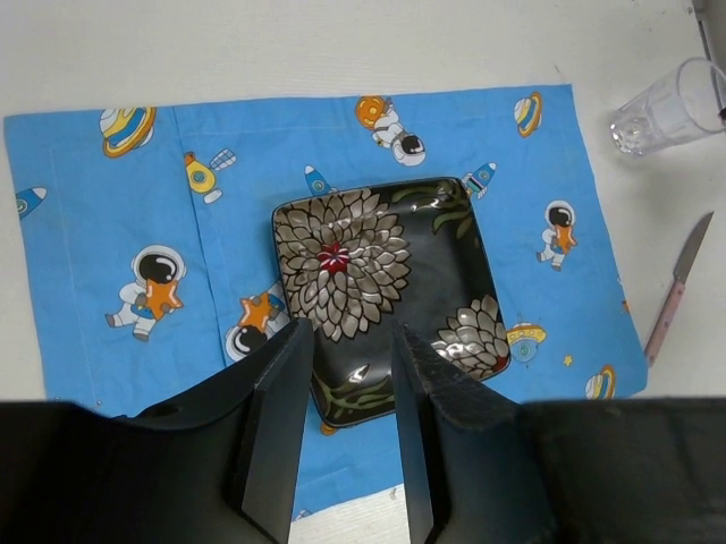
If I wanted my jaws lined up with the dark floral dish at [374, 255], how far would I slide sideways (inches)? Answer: Right by 0.6 inches
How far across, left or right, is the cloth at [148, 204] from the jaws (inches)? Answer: Left by 6.7 inches
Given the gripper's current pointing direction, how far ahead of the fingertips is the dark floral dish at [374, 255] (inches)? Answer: Approx. 7.4 inches
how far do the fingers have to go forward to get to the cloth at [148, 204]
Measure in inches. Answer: Approx. 7.5 inches
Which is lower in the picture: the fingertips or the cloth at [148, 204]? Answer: The fingertips
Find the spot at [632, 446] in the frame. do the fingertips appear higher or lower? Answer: Higher
